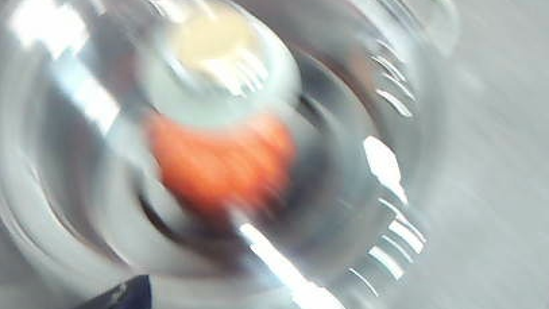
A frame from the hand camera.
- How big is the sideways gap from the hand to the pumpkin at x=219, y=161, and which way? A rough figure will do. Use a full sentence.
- The side offset from the fingertips to the pumpkin at x=219, y=161 works out to 3 in left.
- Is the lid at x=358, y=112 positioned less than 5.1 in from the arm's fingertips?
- no
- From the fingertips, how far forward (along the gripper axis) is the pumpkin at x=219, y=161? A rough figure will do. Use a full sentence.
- Measured along the approach axis, the fingertips are short of the pumpkin at x=219, y=161 by 8 in.
